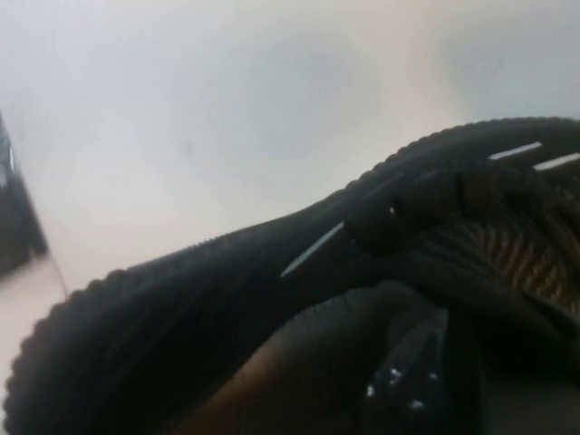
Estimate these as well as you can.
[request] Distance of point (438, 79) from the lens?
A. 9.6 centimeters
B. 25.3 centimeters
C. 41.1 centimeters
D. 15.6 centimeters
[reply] C.
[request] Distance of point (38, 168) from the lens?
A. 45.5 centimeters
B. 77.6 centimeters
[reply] A.
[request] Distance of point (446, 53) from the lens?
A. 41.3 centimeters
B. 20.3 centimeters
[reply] A.
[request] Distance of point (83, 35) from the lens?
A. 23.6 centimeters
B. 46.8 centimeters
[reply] B.
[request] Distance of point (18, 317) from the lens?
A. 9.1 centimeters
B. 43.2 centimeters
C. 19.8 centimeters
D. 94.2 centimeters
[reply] B.
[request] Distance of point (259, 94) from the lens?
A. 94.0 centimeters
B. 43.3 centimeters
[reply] B.
